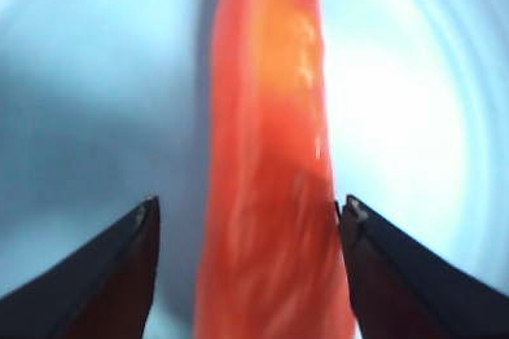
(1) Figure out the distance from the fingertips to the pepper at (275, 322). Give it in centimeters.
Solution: 2.9 cm.
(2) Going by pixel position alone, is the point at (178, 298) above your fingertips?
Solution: No.
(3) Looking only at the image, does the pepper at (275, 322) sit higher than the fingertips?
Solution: No.
